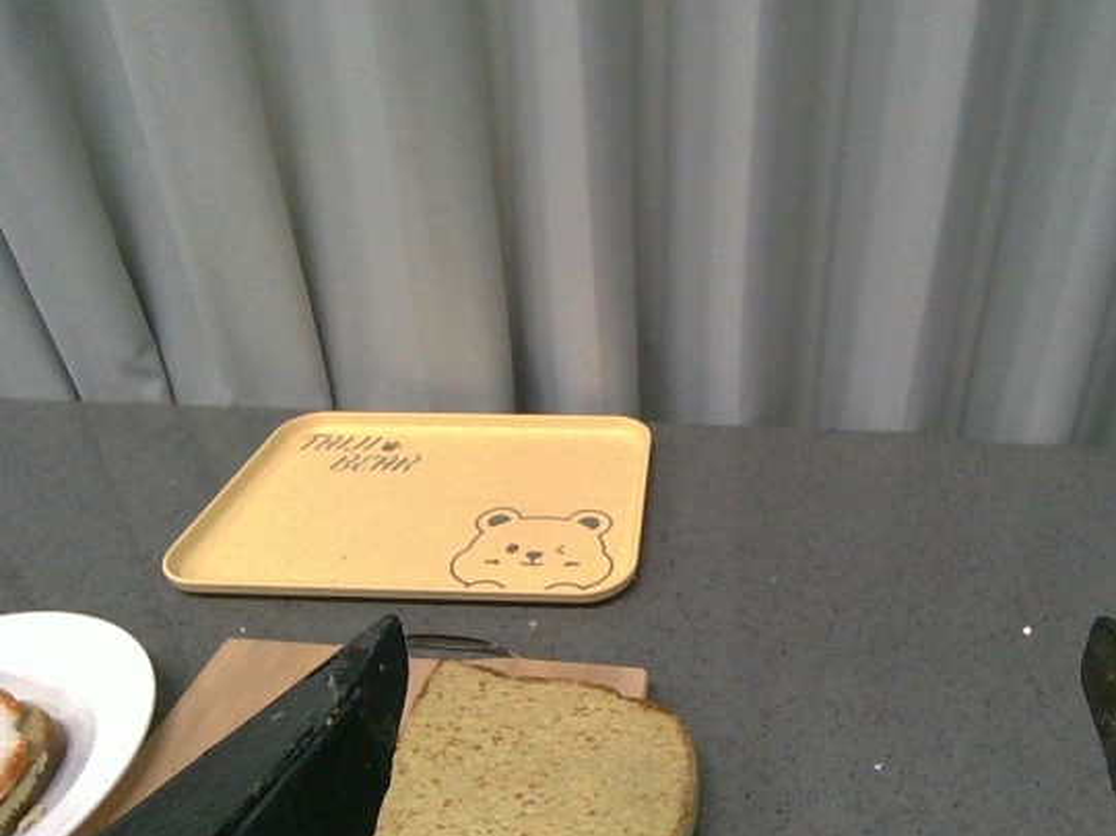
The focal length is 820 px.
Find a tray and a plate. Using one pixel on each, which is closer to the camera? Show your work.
Tray: at (395, 508), depth: about 60.6 cm
Plate: at (83, 694), depth: about 42.2 cm
Compare the depths: 42.2 < 60.6
Closer: plate
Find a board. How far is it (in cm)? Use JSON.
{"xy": [271, 671], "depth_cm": 44.8}
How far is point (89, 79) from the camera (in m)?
0.62
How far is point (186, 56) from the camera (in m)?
0.57
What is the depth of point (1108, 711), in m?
0.09
